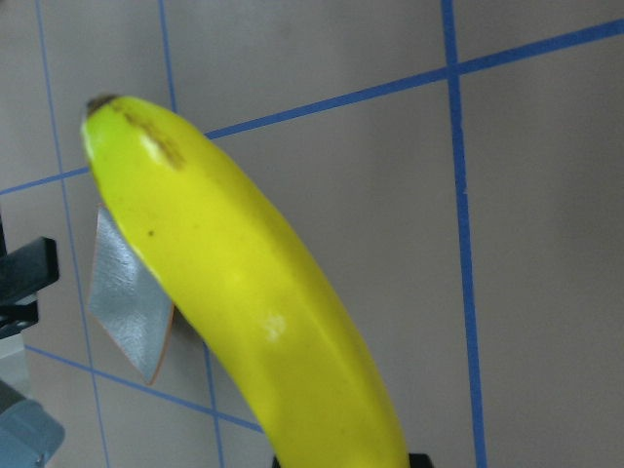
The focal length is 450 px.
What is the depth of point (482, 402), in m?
0.410
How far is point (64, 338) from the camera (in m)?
1.009
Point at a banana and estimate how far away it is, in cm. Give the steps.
Position in the image: (217, 246)
Edges: (190, 324), (304, 246)
Size in pixels = sqrt((304 - 190)**2 + (324 - 246)**2) = 138 px
Actual size ~ 3.7 cm
Distance from the camera = focal length * actual size / size in pixels = 450 * 3.7 / 138 = 12.1 cm
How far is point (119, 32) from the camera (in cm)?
68.9
